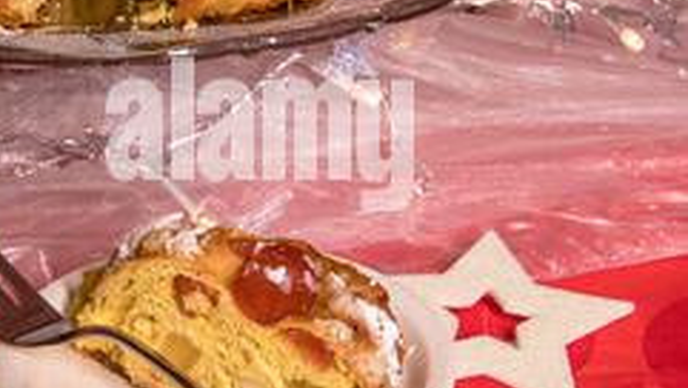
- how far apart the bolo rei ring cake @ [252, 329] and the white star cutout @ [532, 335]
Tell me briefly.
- About 12.6 cm, straight-line.
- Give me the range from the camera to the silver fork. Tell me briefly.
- The camera is 94.6 cm from the silver fork.
